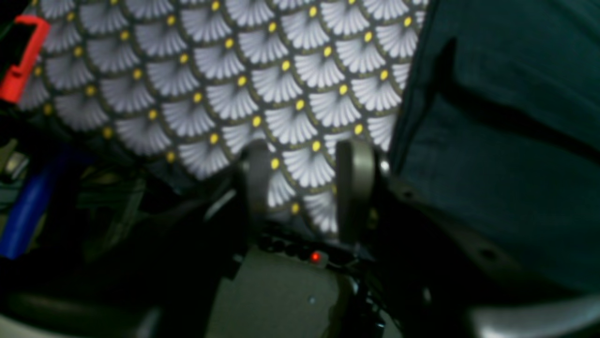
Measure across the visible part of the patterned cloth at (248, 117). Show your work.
Real size ≈ 22.5 cm
Opposite edges: (26, 117), (396, 117)
Size in the image = 396 - 26 = 370 px
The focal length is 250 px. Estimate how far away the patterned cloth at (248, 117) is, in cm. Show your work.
Depth = focal length × real size / size in the image = 250 × 22.5 / 370 = 15.2 cm
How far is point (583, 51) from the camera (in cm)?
16.8
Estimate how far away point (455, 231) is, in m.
0.065
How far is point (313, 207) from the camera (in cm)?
14.9
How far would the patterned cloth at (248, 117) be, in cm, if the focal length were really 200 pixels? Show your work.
Depth = focal length × real size / size in the image = 200 × 22.5 / 370 = 12.2 cm
